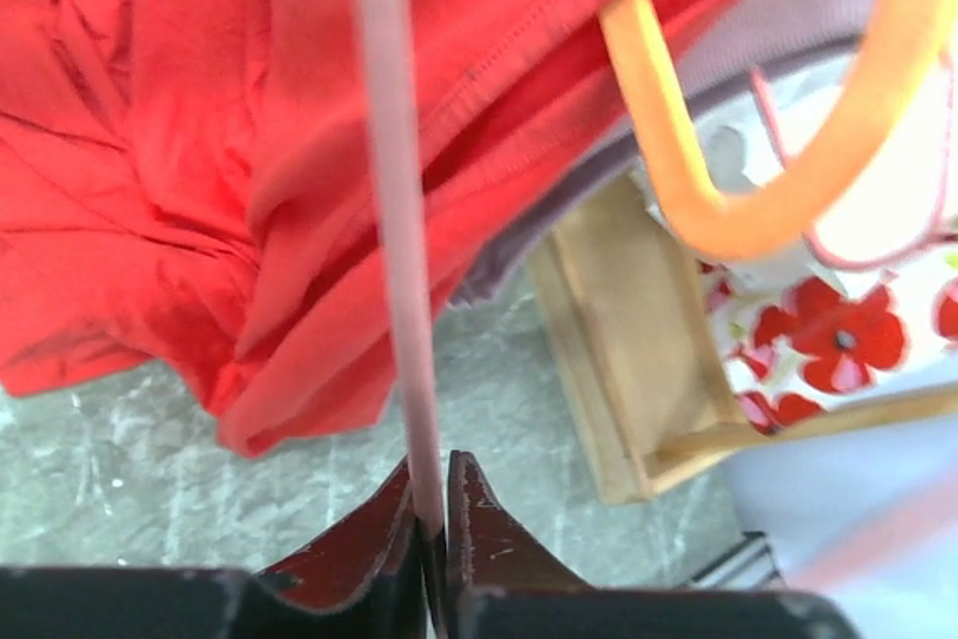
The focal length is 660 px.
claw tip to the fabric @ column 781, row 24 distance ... 6.1 inches
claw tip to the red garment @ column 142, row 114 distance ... 14.8 inches
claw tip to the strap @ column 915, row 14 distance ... 4.6 inches
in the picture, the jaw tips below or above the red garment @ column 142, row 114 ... below
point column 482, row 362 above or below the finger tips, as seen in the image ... above
